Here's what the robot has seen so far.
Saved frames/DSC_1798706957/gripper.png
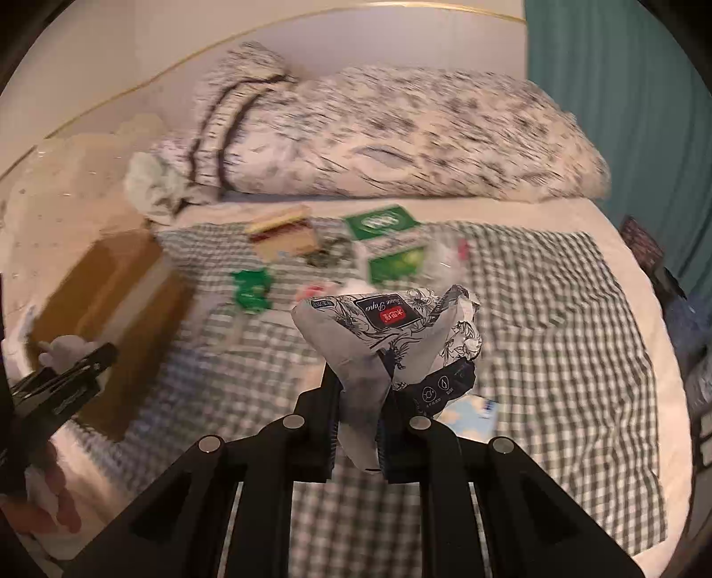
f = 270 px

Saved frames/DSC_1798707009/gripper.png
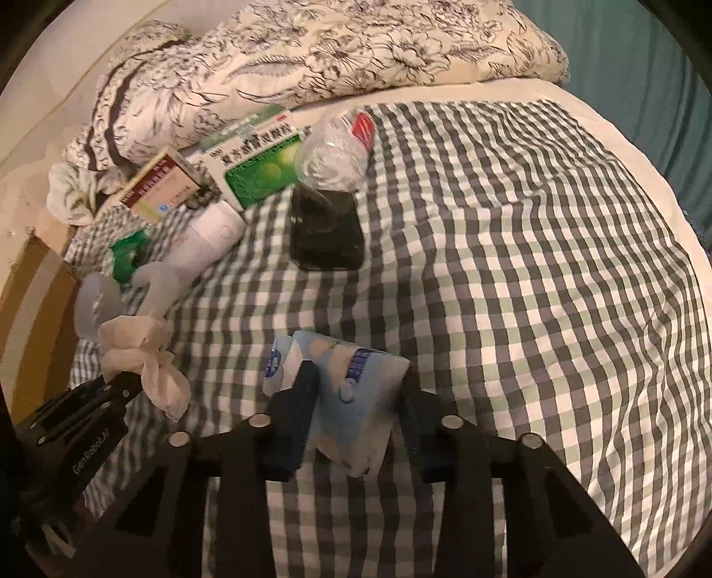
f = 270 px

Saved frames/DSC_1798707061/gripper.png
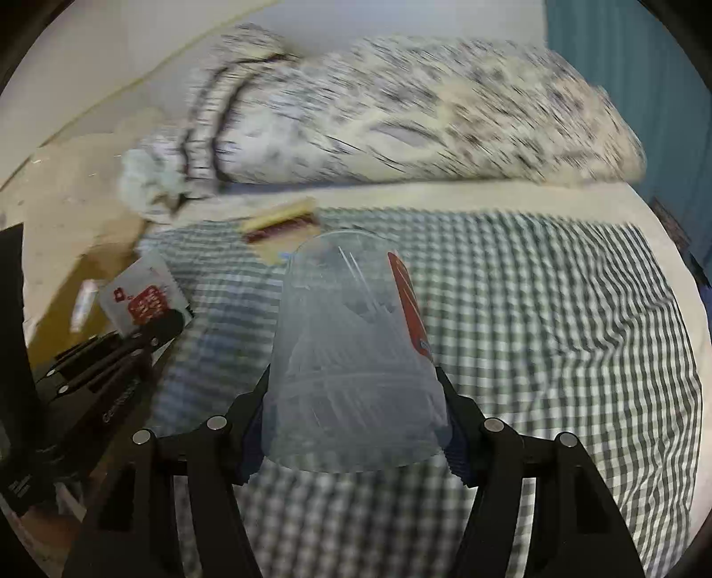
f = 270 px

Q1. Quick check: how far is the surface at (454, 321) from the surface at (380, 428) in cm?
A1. 22.3 cm

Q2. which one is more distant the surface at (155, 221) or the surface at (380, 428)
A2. the surface at (155, 221)

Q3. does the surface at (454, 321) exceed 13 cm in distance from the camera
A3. yes

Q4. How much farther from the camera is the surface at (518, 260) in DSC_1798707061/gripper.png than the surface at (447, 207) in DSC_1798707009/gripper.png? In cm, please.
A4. 9.8 cm

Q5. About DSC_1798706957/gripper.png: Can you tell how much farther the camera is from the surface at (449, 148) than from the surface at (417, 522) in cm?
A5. 28.0 cm

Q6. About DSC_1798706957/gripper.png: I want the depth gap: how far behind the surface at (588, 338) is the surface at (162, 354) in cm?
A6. 6.0 cm

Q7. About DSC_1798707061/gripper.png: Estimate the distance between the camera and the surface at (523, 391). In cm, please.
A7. 20.5 cm

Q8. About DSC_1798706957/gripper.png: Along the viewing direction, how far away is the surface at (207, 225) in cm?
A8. 55.6 cm

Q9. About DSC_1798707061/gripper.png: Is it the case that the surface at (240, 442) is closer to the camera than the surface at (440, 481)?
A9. yes

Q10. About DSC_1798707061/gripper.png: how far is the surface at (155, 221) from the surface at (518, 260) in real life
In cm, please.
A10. 81.4 cm

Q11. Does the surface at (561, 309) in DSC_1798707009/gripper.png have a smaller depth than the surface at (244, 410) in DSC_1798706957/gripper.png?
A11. yes

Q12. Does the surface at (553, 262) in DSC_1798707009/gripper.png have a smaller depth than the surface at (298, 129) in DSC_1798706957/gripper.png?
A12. yes

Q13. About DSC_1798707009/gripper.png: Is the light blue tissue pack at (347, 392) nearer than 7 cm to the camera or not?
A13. no

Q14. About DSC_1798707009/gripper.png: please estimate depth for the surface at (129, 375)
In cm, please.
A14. 12.5 cm

